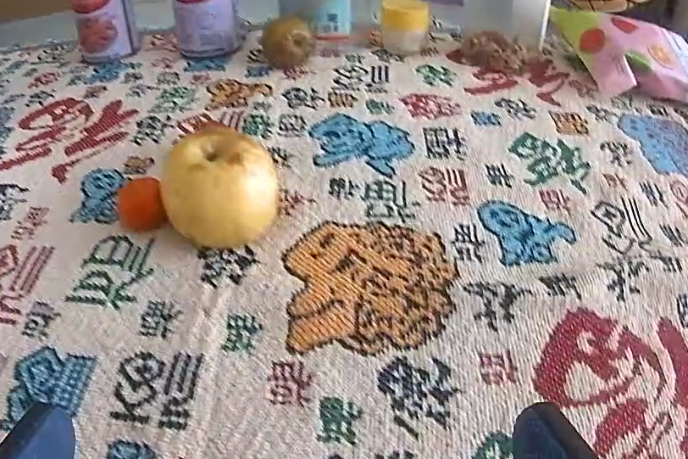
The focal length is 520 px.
Query: How much jaw opening does the yellow apple require?
Result: 6.2 cm
Query: What distance separates the yellow apple from the camera?
Result: 25.5 cm
Query: Is the small orange nearer to the camera than the brown kiwi, or the other way round?
Result: the small orange
Query: Depth estimate for the pink bag, please.
Result: 37.3 cm
